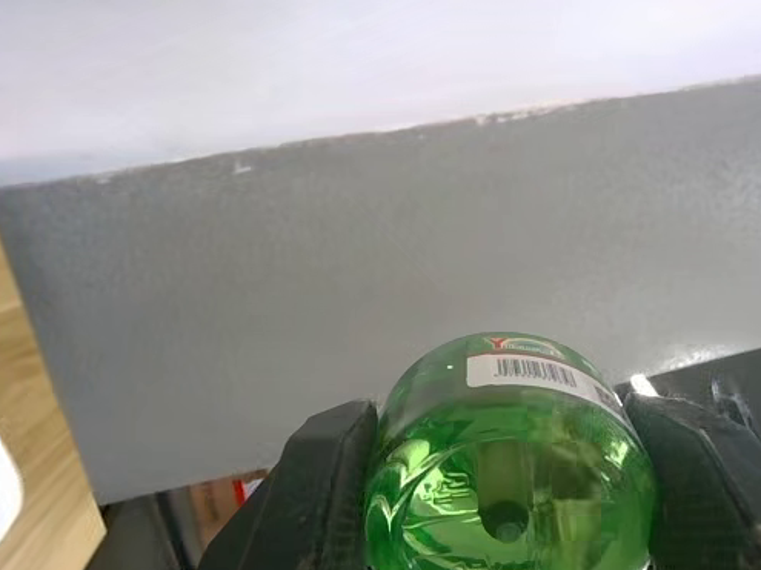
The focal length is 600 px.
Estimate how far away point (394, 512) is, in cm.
8.8
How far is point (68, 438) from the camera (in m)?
0.437
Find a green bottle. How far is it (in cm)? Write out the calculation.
Position in the image: (509, 506)
Opposite edges: (373, 469), (653, 504)
Span in pixels = sqrt((653 - 373)^2 + (504 - 469)^2) = 282 px
Actual span: about 4.0 cm
Distance = focal length * actual span / span in pixels = 600 * 4.0 / 282 = 8.5 cm
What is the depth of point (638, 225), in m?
0.735
